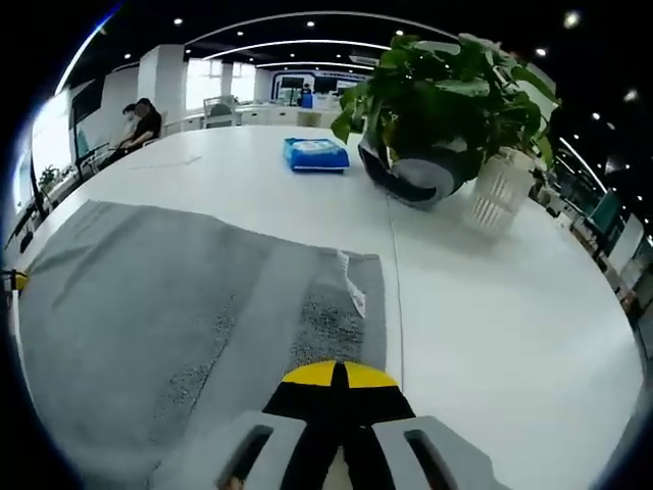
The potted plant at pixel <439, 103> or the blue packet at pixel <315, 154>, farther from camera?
The blue packet.
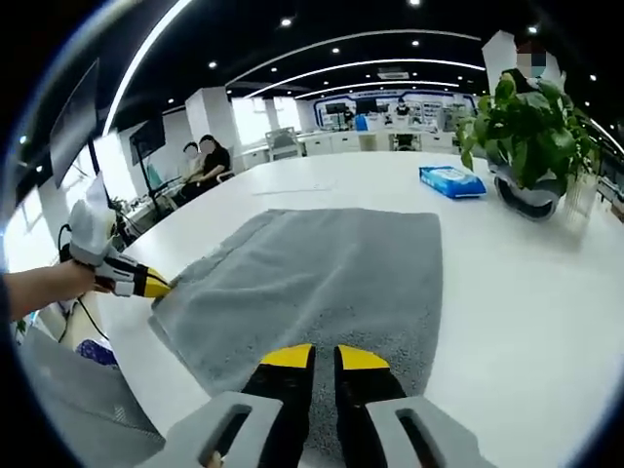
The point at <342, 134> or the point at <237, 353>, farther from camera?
The point at <342, 134>.
